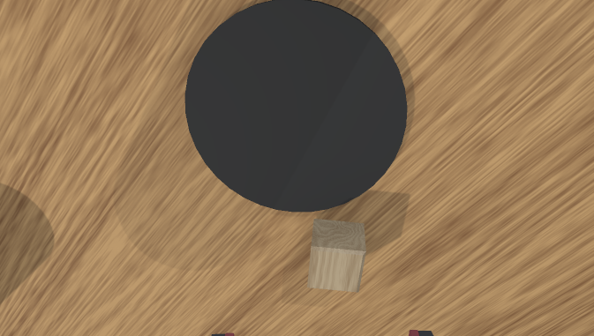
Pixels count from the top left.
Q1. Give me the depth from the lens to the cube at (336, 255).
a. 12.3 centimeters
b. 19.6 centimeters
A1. b. 19.6 centimeters

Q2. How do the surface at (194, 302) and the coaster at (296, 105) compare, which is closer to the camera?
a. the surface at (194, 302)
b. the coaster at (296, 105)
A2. b. the coaster at (296, 105)

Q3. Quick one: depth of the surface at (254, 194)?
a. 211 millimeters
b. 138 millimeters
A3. a. 211 millimeters

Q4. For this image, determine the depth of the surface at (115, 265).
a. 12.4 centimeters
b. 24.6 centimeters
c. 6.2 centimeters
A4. b. 24.6 centimeters

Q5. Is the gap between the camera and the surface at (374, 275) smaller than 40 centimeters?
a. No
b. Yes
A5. b. Yes

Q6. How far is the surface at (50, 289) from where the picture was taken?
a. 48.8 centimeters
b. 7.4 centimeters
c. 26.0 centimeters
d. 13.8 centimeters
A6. c. 26.0 centimeters

